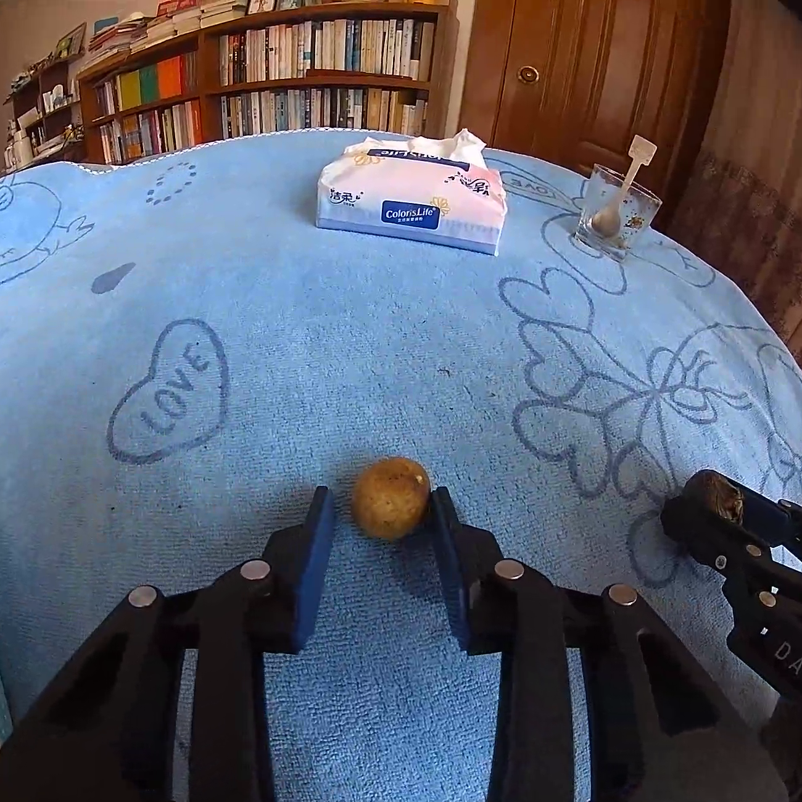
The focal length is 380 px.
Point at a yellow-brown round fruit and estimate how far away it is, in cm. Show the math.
Location: (391, 491)
Edges: (383, 538), (397, 457)
Apparent size = √((397 − 383)² + (538 − 457)²) = 82 px
Physical size ≈ 2.6 cm
Distance = focal length × physical size / apparent size = 380 × 2.6 / 82 = 12.0 cm
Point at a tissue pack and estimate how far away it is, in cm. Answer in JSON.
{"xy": [381, 187], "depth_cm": 21.7}
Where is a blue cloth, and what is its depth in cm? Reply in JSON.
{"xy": [134, 366], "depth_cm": 15.5}
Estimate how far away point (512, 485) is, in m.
0.138
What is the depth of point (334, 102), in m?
0.924
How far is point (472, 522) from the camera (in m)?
0.128
